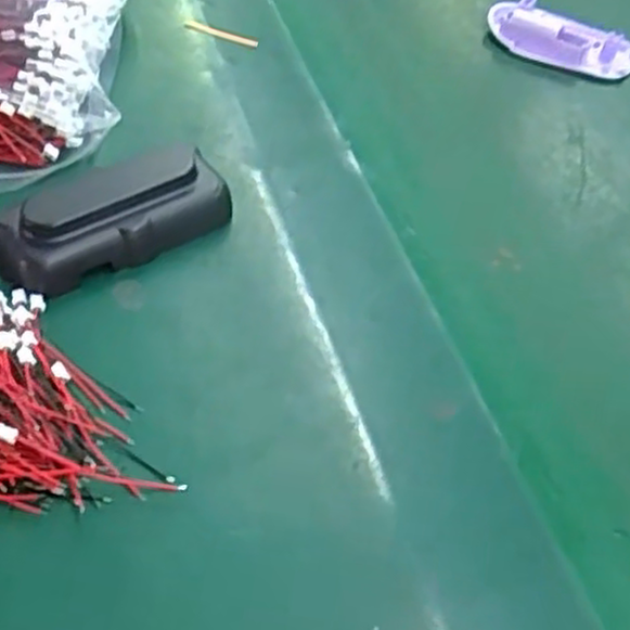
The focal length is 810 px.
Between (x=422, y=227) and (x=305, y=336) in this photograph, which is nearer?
(x=305, y=336)

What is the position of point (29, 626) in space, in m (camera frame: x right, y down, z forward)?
(-0.093, 0.101, 0.257)

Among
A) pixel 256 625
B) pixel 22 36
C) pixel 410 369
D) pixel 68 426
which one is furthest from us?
pixel 22 36

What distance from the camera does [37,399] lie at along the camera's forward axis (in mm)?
305

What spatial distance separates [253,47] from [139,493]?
12.14 inches

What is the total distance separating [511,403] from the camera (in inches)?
13.02

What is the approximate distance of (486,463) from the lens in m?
0.310

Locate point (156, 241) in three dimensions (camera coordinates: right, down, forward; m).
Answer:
(-0.072, -0.034, 0.369)

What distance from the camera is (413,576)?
27.8 centimetres

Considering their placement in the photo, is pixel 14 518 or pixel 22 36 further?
pixel 22 36

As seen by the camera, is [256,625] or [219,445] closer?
[256,625]

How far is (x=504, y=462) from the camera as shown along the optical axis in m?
0.312

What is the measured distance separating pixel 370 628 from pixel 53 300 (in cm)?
19.0

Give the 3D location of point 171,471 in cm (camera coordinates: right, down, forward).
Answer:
(-5.3, 5.8, 29.9)

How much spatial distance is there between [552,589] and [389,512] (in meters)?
0.059

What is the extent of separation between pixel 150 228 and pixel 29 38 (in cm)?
14.5

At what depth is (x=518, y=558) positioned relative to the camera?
0.286 metres

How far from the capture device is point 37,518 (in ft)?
0.925

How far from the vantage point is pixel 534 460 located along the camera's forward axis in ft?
1.035

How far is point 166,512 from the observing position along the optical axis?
28.9 cm

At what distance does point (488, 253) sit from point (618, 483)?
127 millimetres

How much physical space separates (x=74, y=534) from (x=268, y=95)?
0.282 metres

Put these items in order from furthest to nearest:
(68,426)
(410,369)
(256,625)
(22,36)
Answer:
1. (22,36)
2. (410,369)
3. (68,426)
4. (256,625)
